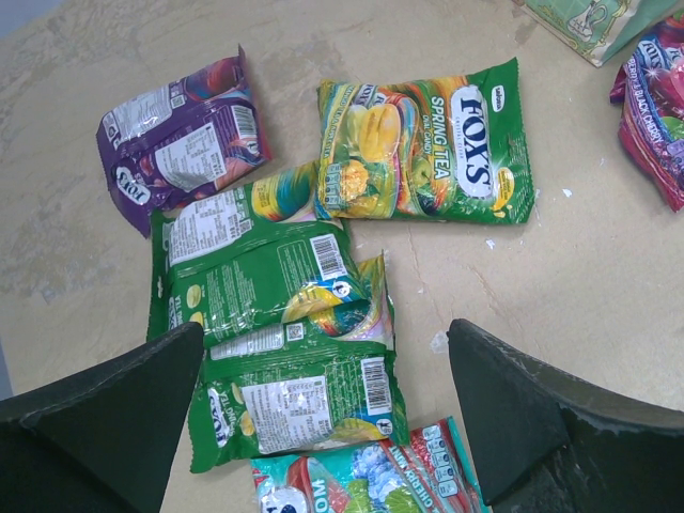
Straight-line range from the fingertips to the purple packet at x=186, y=138: 27.3cm.
The along-axis distance from the fingertips to the green packet at x=246, y=261 works out to 12.4cm.
For alignment with the green packet at x=246, y=261, the direction of travel is left.
